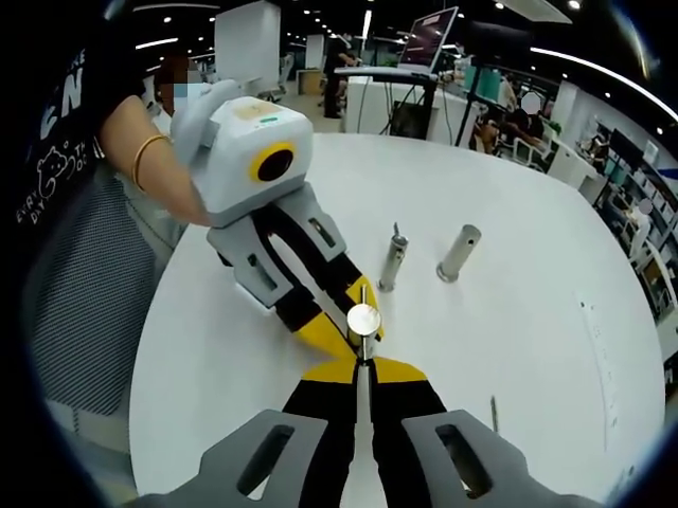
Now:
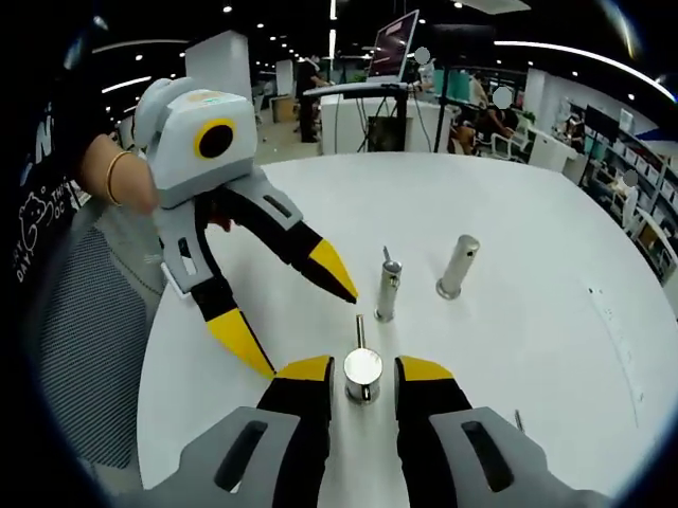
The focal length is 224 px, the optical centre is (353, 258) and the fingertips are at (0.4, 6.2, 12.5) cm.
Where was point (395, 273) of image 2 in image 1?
[402, 246]
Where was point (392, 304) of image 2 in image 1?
[394, 275]
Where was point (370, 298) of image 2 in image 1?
[375, 268]
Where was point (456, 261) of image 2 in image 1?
[458, 247]
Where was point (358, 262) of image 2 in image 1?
[369, 235]
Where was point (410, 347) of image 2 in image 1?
[405, 319]
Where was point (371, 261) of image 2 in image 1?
[381, 235]
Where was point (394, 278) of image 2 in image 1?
[400, 251]
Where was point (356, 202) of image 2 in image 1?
[374, 181]
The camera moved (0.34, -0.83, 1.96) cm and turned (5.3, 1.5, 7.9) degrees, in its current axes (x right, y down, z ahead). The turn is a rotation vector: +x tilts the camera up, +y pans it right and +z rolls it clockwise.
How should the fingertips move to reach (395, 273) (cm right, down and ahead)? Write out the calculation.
Match in image 1: (402, 246)
Lens distortion: too large to triangulate
Depth by eye: about 14.6 cm
Right of the camera = (x - centre x) * depth / focal length = (395 - 353) * 14.6 / 224 = 2.7 cm
Down from the camera = (y - centre y) * depth / focal length = (273 - 258) * 14.6 / 224 = 1.0 cm
From the fingertips = (right, down, depth) - fingertips = (2.7, 1.0, 14.6) - (0.4, 6.2, 12.5) = (2.3, -5.2, 2.1) cm
Would closing now pinch that exact spot? no
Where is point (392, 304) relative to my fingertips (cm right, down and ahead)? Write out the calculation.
Match in image 1: (394, 275)
Lens distortion: small
Corrected for the turn = (394, 275) rotated by (-5.3, -1.5, -7.9) degrees = (392, 290)
Parallax in y = 290 - 304 = -14 px
Pixels from centre = 290 - 258 = 32 px
Depth = (focal length * move down - pixels from centre * move ahead) / parallax = (224 * (-0.83) - 32 * 1.96) / (-14) = (-185.92 - 62.72) / (-14) = -248.64 / (-14) = 17.8 cm
Right of the camera = (x - centre x) * depth / focal length = (392 - 353) * 17.8 / 224 = 3.1 cm
Down from the camera = (y - centre y) * depth / focal length = (304 - 258) * 17.8 / 224 = 3.7 cm
From the fingertips = (right, down, depth) - fingertips = (3.1, 3.7, 17.8) - (0.4, 6.2, 12.5) = (2.7, -2.5, 5.3) cm
Would closing now pinch that exact spot? no
